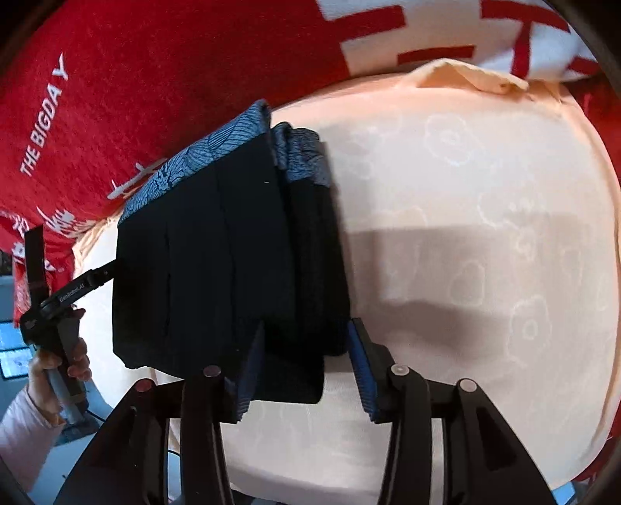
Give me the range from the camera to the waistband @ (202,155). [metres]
0.163 m or so.
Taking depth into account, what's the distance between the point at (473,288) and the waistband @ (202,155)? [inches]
Somewhere around 9.0 in.
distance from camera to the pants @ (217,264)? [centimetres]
I'd say 15.6 cm.
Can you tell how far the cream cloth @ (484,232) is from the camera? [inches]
It's 5.3 in away.
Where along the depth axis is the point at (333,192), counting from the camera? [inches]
7.1 in or so.
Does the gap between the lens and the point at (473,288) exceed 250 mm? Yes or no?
no
